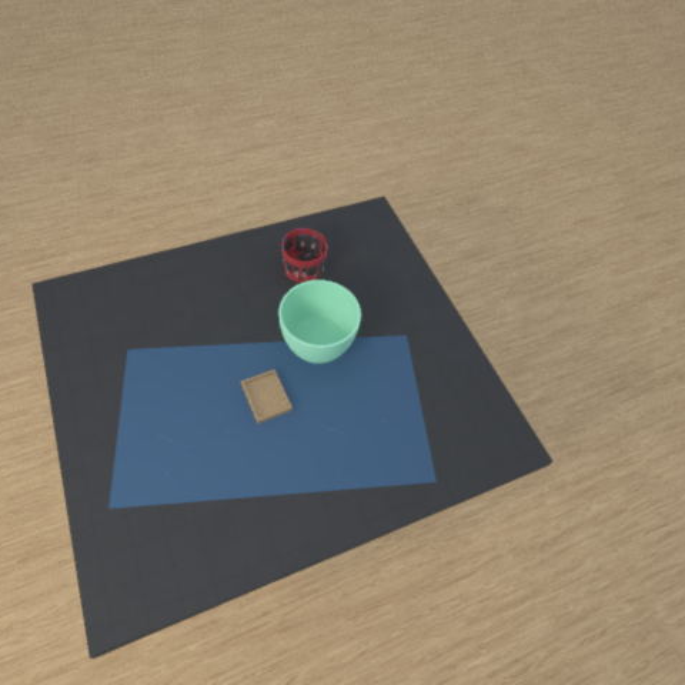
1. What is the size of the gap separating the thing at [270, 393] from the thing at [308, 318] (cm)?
5.4
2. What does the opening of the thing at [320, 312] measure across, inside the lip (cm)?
16.0
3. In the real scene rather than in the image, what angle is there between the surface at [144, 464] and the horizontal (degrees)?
0
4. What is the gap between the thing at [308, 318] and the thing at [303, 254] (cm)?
7.4
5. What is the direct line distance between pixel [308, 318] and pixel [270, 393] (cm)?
20.5
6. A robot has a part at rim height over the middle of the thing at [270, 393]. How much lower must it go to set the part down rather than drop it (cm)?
0.8
